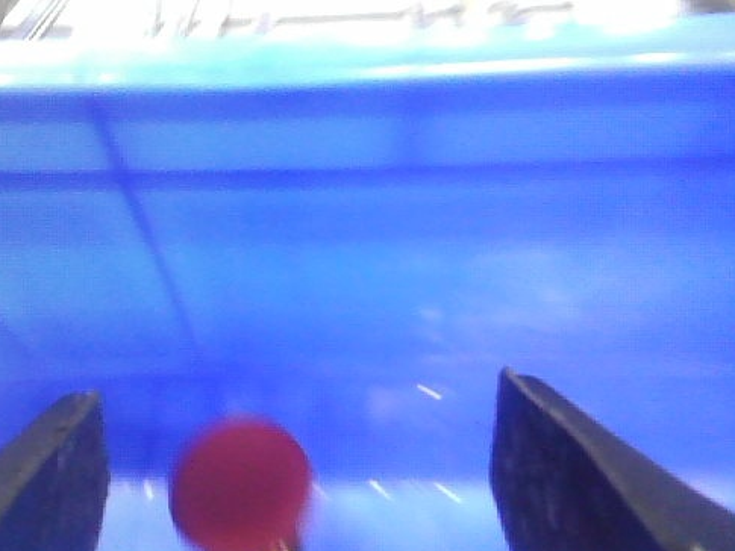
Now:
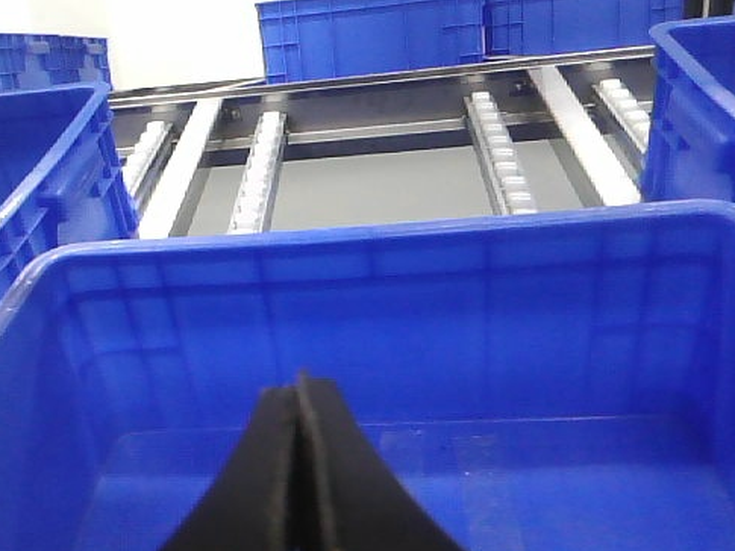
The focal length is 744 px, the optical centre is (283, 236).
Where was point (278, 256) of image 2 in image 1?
[151, 117]
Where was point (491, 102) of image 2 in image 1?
out of view
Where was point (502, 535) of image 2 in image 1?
out of view
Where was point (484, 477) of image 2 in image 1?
hidden
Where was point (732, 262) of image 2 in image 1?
out of view
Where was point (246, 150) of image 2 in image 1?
out of view
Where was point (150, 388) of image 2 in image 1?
out of view
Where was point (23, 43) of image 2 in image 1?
out of view
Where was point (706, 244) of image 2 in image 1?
out of view
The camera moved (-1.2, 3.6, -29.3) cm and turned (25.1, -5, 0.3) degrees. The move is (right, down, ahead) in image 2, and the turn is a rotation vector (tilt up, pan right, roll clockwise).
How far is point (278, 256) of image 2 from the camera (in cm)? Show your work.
In image 1: (151, 117)
Lens distortion: small
Corrected for the turn = (151, 117) rotated by (-25.1, 5, -0.3) degrees = (216, 450)
Disparity in y = 450 − 256 = 194 px
Pixels from centre = 450 − 236 = 214 px
Depth = (focal length × move down − pixels from centre × move ahead) ÷ disparity = (744 × 3.6 − 214 × (-29.3)) ÷ 194 = (2678.4 − (-6270.2)) ÷ 194 = 8948.6 ÷ 194 = 46.1 cm
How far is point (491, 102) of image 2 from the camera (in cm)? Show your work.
In image 1: out of view, so can't triangulate
Estimated depth ≈ 106.3 cm
